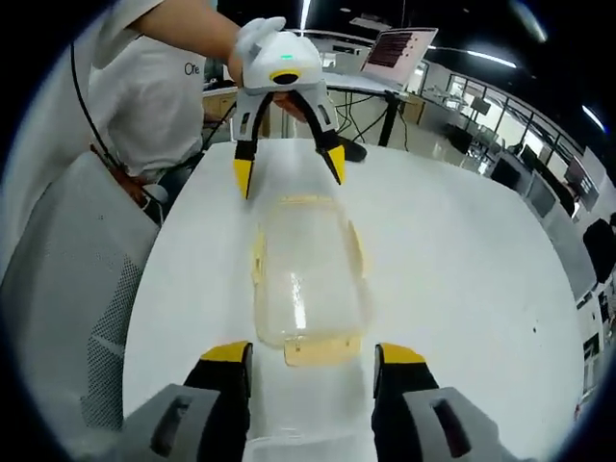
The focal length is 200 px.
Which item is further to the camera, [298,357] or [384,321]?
[384,321]

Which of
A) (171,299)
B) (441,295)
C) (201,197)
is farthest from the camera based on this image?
(201,197)

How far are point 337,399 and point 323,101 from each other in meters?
0.299

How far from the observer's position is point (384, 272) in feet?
0.713

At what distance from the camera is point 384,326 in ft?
0.584

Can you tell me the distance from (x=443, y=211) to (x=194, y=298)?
398mm

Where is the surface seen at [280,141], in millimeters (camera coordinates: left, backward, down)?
(62, -404, -228)

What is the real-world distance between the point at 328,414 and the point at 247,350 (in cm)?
10.1

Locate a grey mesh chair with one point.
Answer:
(67,289)

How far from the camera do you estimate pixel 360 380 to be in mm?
145

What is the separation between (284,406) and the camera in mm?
127

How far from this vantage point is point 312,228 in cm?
24.9

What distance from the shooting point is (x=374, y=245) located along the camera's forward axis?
0.790 feet

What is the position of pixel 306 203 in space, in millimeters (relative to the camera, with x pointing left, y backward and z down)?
(3, -277, -58)

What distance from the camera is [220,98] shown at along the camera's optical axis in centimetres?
113.3

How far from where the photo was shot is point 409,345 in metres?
0.166

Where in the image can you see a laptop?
(395,48)

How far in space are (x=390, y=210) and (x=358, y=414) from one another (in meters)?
0.268

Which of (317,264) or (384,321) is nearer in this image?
(384,321)

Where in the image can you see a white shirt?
(164, 87)

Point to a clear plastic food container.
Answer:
(303, 279)
